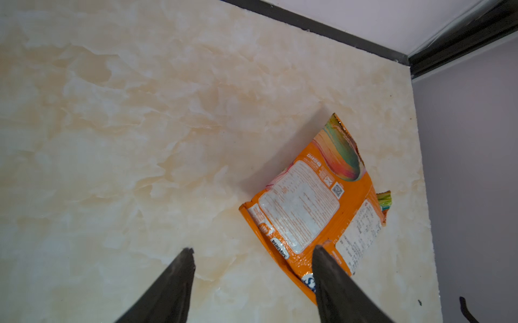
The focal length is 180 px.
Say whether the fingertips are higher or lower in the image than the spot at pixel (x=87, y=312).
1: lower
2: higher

2

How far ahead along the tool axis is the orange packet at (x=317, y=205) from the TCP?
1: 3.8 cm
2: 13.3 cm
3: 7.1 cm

3

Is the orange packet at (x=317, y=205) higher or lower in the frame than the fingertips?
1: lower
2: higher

2

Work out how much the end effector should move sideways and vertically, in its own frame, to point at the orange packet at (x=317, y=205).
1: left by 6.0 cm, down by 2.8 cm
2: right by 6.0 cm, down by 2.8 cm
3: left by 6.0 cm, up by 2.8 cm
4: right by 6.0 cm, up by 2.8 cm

2

